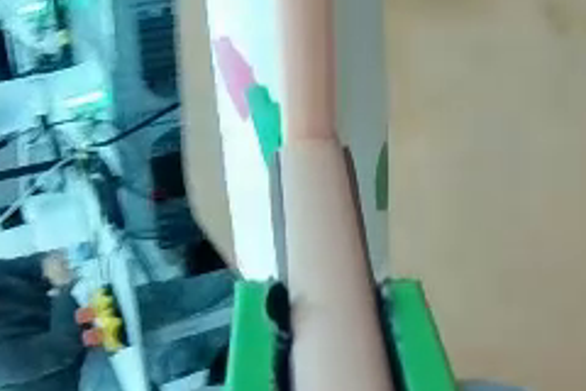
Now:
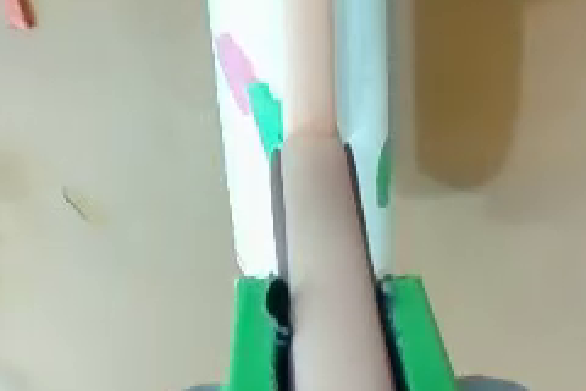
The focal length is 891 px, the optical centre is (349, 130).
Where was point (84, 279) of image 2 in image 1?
[526, 118]
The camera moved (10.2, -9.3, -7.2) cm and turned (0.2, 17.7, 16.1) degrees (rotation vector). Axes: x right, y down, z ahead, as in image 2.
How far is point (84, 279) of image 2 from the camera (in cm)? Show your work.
In image 1: (526, 118)
Lens distortion: too large to triangulate
Depth by eye ≈ 48.3 cm
